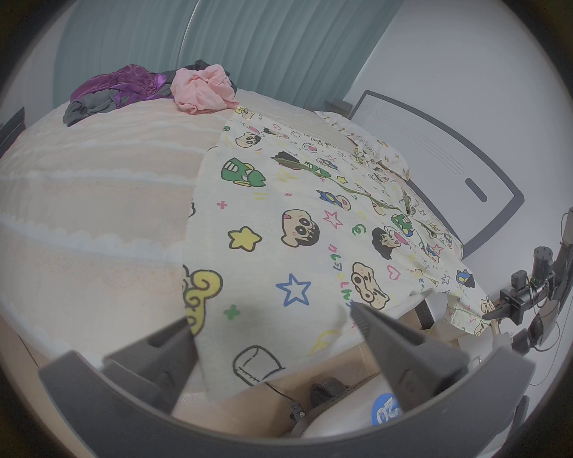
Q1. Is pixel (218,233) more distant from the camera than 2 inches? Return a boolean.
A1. true

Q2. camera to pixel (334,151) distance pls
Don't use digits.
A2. sixteen inches

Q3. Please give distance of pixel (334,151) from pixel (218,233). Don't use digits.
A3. sixteen inches

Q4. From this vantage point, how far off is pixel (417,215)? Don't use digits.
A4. thirteen inches

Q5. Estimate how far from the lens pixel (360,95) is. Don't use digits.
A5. forty-four inches

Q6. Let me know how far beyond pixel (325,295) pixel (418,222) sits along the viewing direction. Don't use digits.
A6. eight inches

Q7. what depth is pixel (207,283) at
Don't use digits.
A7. three inches

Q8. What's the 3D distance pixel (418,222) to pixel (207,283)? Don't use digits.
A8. seventeen inches

